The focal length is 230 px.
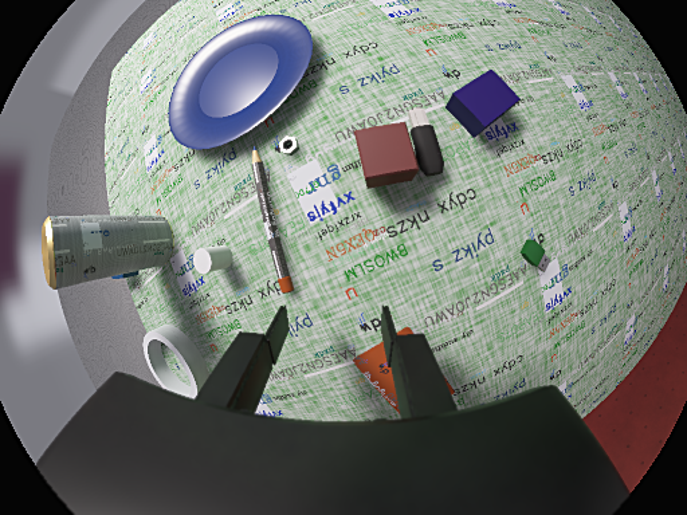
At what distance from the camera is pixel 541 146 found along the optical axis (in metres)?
0.130

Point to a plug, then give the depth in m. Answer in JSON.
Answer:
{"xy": [426, 142], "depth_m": 0.134}

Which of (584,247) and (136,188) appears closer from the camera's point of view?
(584,247)

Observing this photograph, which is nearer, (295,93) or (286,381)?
(295,93)

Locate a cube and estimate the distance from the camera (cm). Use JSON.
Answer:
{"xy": [387, 154], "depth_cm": 12.3}

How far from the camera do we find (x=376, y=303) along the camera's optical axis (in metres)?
0.167

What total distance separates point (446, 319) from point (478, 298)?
0.030 metres

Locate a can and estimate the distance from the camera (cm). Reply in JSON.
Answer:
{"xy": [102, 247], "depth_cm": 10.5}

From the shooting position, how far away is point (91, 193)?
1.067 metres

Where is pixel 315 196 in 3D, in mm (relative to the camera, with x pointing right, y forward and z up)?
(-20, 164, 44)

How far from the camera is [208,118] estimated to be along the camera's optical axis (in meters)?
0.164

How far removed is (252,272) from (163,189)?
0.145 metres

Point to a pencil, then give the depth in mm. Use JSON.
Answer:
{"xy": [270, 224], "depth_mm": 161}

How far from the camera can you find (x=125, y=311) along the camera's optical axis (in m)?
1.089

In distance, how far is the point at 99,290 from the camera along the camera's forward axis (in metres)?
1.150

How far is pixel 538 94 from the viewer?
0.397 ft

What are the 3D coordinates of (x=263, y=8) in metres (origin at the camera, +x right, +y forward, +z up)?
(-0.094, 0.145, 0.293)

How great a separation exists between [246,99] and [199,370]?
268 mm

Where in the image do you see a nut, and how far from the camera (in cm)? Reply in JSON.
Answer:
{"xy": [287, 141], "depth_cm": 15.9}

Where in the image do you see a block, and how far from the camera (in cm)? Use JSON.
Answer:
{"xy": [482, 102], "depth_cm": 11.5}

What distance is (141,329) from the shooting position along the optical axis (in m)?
1.070

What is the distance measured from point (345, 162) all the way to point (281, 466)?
16.8cm

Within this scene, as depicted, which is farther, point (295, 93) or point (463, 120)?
point (295, 93)
